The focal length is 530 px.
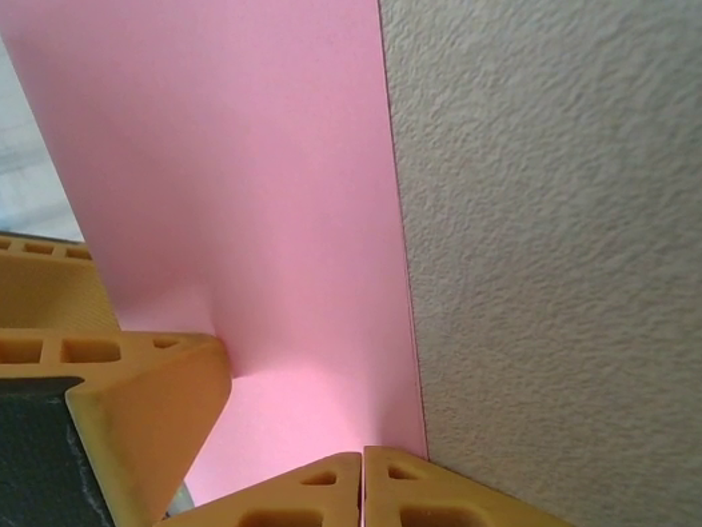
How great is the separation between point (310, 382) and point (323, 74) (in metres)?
0.057

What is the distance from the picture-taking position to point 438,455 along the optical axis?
0.258ft

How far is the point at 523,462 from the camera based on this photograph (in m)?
0.064

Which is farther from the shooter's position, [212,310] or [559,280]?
[212,310]

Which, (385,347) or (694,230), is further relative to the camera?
(385,347)

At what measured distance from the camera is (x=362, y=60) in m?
0.060

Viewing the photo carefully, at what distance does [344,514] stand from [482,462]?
20 mm

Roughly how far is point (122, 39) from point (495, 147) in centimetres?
7.2

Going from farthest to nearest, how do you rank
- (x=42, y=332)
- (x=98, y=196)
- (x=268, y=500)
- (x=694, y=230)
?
(x=98, y=196), (x=42, y=332), (x=268, y=500), (x=694, y=230)

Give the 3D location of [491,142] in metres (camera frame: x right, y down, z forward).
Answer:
(0.014, -0.012, 0.051)

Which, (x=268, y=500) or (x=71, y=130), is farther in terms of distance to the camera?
(x=71, y=130)

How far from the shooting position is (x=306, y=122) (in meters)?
0.071

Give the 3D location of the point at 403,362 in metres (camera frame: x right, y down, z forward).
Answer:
(0.008, 0.014, 0.076)

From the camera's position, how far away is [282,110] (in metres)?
0.073

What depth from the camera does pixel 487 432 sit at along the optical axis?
0.067 m

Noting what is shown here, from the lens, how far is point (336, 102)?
0.214 feet

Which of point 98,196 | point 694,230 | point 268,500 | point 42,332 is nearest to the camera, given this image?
point 694,230

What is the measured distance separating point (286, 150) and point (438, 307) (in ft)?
0.103

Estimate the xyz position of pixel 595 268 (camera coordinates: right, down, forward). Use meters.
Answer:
(0.022, 0.000, 0.047)

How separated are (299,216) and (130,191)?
0.169ft

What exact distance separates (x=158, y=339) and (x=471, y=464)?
0.224 feet

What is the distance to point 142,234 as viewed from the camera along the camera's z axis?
11.8cm

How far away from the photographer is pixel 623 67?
3.9 centimetres
